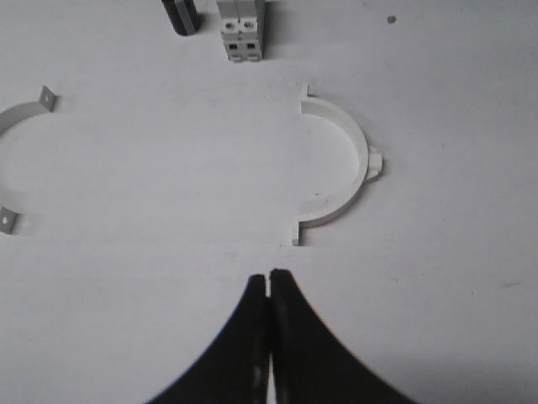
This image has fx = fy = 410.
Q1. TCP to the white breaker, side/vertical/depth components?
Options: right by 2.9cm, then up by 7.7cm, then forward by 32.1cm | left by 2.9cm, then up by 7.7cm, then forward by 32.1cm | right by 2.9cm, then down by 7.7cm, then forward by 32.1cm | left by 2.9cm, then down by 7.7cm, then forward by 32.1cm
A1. left by 2.9cm, then up by 7.7cm, then forward by 32.1cm

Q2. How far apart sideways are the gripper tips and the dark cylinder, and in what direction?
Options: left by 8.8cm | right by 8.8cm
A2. left by 8.8cm

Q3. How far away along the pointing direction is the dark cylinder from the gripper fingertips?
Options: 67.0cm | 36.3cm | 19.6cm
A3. 36.3cm

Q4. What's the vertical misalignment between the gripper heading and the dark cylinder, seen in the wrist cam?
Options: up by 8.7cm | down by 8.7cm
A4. up by 8.7cm

